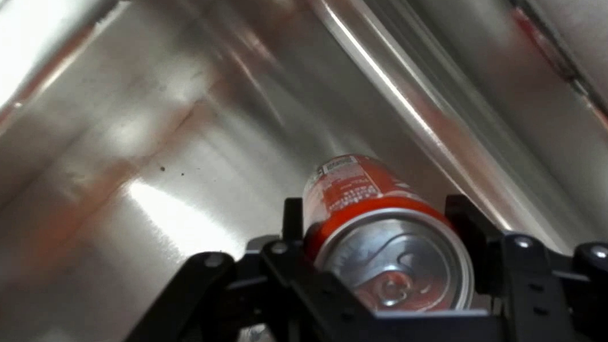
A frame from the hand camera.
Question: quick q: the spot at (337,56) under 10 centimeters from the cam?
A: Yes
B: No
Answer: B

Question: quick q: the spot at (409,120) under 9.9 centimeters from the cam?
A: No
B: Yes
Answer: A

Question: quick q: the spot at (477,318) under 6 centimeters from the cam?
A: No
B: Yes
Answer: A

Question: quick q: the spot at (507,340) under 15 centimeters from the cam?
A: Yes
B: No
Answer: A

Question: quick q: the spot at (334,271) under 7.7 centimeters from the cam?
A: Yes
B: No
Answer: B

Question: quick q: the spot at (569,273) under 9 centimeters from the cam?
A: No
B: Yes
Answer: A

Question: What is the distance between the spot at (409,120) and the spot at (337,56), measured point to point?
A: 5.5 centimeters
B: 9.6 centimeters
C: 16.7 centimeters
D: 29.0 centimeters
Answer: A

